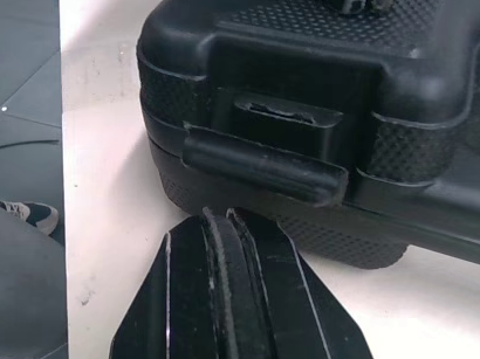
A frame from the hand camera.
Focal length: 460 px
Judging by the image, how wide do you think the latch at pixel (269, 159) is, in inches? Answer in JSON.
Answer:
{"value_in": 0.7}
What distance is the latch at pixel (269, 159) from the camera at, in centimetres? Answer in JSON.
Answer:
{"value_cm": 8.6}
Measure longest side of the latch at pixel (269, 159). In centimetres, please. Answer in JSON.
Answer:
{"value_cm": 3.3}
